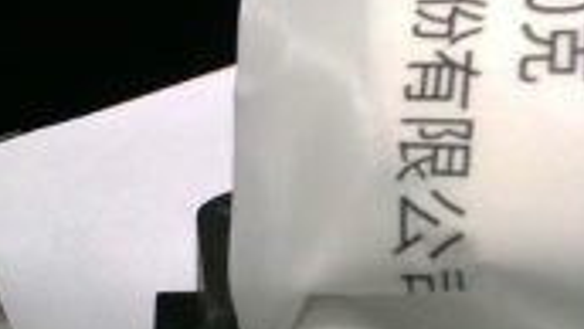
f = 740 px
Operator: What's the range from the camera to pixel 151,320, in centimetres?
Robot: Around 27.8 centimetres.
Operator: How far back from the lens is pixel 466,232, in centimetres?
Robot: Around 7.1 centimetres.
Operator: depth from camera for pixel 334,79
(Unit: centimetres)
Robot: Around 7.4 centimetres.
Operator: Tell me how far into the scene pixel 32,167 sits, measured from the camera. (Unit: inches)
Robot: Around 15.5 inches.
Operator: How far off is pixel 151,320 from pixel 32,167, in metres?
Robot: Around 0.158 metres.
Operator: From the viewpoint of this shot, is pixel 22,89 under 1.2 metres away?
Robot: Yes.
